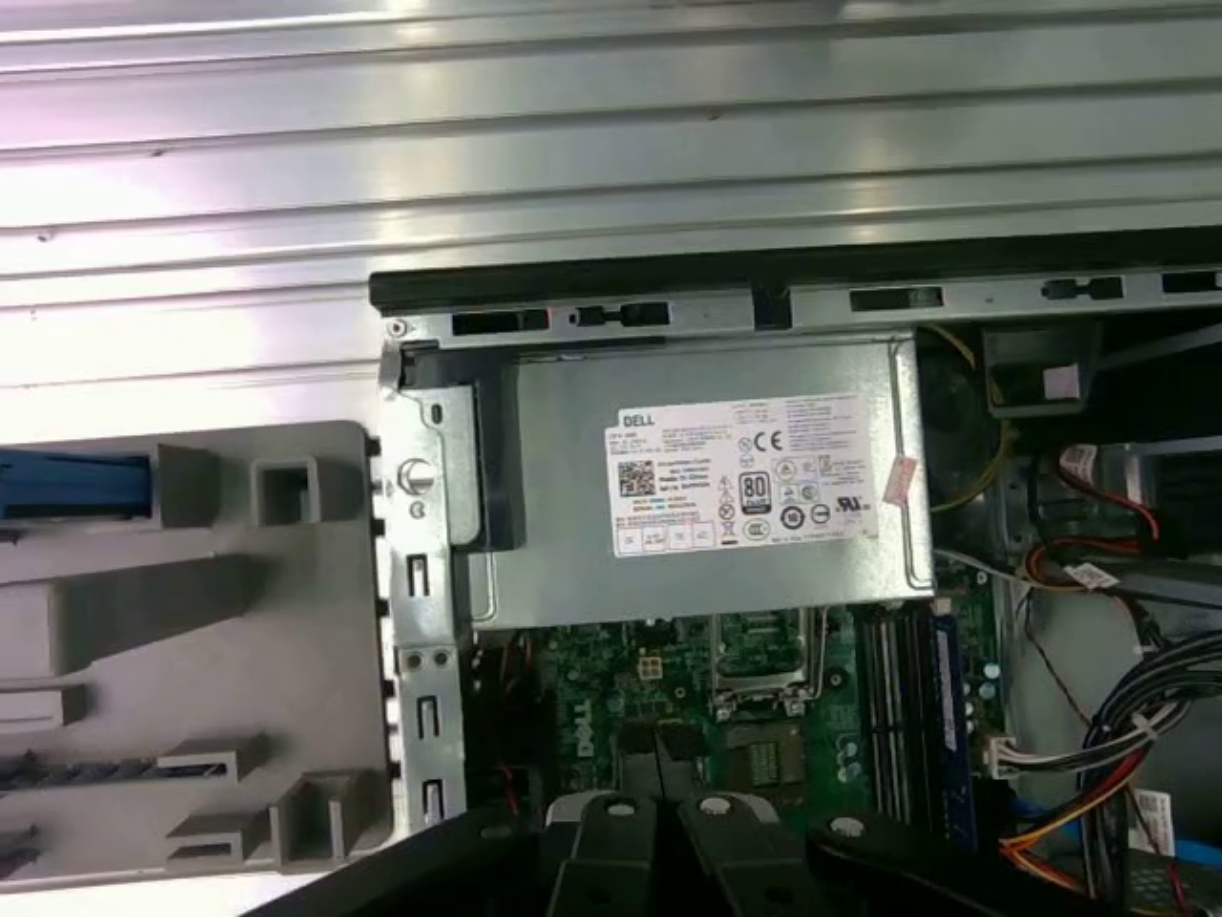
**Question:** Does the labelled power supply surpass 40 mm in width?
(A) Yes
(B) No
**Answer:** A

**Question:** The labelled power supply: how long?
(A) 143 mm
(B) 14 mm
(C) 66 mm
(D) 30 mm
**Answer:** A

